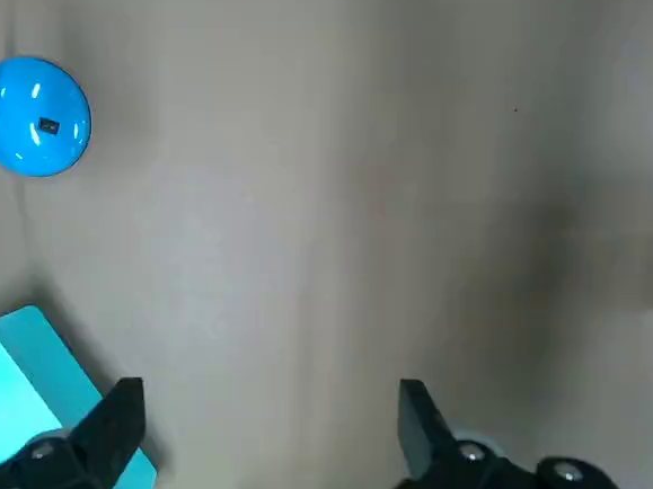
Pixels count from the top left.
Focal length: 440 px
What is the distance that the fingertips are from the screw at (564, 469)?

9.2cm

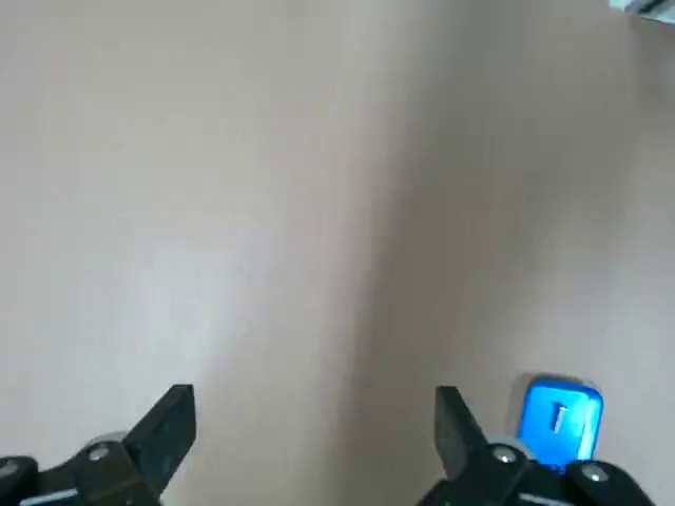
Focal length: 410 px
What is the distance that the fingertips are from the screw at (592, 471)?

9.3cm

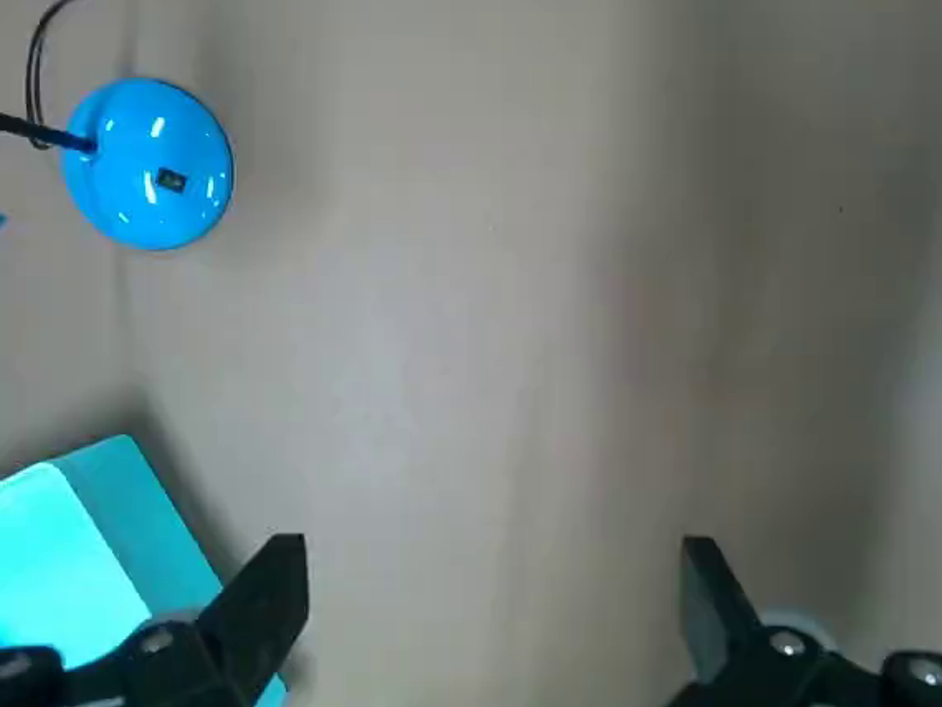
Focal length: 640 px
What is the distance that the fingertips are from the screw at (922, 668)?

9.2cm

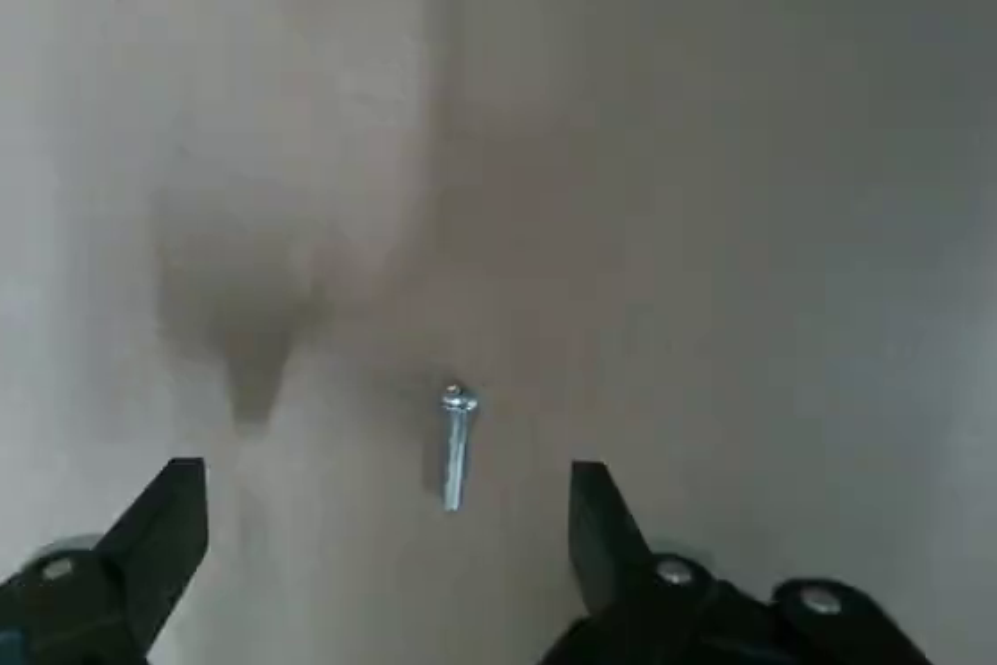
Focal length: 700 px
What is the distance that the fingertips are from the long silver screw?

2.5cm

